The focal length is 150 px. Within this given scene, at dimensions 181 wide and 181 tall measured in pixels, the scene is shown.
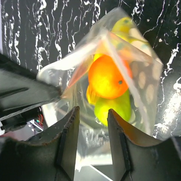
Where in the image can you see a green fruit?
(119, 105)

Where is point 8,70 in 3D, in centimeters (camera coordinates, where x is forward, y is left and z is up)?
(14.6, 8.0, 1.9)

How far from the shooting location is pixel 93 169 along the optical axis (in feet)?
1.603

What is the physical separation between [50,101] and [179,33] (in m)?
0.271

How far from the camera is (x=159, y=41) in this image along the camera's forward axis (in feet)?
0.983

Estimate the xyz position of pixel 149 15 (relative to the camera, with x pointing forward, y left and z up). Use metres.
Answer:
(0.299, -0.120, 0.154)

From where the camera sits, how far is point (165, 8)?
11.05 inches

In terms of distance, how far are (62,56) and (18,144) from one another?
43.8 centimetres

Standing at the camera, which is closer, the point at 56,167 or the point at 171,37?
the point at 56,167

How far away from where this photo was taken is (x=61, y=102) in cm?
18.5

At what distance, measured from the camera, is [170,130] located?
0.327m

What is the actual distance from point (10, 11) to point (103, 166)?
632 mm

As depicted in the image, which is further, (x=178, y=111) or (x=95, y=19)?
(x=95, y=19)

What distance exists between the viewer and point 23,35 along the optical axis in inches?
20.99

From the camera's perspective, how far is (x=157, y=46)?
0.997 ft

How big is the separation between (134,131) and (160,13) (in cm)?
29.0

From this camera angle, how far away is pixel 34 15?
48.1 centimetres

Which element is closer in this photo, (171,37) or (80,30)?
(171,37)
